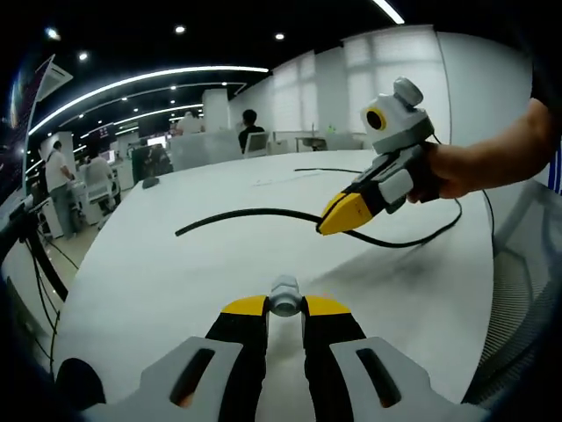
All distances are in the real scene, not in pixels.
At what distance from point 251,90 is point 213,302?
607.0cm

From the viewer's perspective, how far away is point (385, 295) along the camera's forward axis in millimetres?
153

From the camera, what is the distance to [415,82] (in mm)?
1500

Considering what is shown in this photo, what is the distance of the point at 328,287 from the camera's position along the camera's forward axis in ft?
0.567

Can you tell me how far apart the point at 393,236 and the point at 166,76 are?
535.7 centimetres

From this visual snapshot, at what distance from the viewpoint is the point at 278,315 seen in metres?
0.107

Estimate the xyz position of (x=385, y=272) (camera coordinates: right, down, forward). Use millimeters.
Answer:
(116, 69, 183)

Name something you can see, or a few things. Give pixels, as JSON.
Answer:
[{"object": "small grey cable gland", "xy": [285, 295]}]

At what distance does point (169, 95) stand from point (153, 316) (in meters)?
6.637

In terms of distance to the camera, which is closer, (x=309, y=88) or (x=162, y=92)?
(x=309, y=88)

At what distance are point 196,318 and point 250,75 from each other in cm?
590.6

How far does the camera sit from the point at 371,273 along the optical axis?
185 millimetres

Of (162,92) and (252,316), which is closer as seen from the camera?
(252,316)

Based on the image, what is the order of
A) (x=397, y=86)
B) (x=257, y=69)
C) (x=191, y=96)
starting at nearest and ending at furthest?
(x=397, y=86), (x=257, y=69), (x=191, y=96)

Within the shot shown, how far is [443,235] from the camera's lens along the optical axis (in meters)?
0.238

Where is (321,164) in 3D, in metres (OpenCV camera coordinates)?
(0.168, -0.217, 0.816)

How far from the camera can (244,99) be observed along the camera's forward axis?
5.177 m

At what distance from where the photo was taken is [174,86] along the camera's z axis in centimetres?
357.4
